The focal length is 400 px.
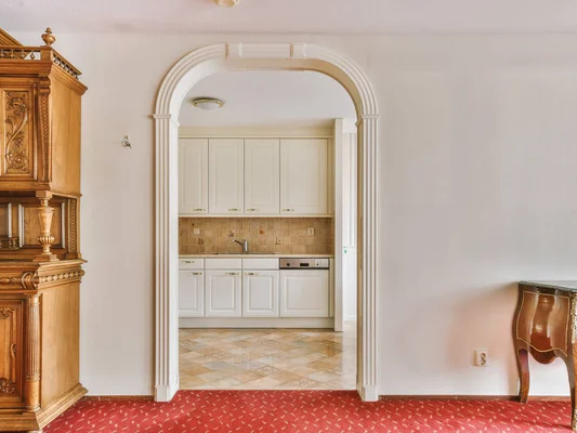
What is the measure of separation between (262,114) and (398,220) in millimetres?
2704

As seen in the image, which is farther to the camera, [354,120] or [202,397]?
[354,120]

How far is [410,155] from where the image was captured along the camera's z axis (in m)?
2.92

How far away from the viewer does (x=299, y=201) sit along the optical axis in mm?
5648

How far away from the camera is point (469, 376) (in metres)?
2.91

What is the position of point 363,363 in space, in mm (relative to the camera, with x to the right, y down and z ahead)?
(534, 1050, 2883)

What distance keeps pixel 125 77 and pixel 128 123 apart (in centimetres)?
34

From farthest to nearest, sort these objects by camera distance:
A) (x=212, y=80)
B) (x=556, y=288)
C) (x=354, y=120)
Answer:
(x=354, y=120) → (x=212, y=80) → (x=556, y=288)

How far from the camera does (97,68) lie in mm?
2888

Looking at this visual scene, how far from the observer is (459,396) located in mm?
2889

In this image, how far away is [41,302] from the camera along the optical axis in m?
2.40

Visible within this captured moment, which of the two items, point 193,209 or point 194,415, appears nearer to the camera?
point 194,415

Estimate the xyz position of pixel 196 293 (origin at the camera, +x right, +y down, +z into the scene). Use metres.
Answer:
(-1.21, 1.02, 5.26)

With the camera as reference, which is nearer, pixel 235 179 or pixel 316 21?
pixel 316 21

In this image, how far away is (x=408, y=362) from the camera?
9.52 feet

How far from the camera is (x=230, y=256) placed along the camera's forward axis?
5.32 m

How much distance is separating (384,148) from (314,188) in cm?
275

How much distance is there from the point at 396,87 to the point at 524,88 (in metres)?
0.93

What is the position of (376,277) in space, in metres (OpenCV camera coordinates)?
(0.63, 0.44, 2.90)

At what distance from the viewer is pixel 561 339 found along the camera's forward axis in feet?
8.30

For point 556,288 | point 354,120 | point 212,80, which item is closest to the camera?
point 556,288

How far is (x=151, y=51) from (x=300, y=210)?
3.19m

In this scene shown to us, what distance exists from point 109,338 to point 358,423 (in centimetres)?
181
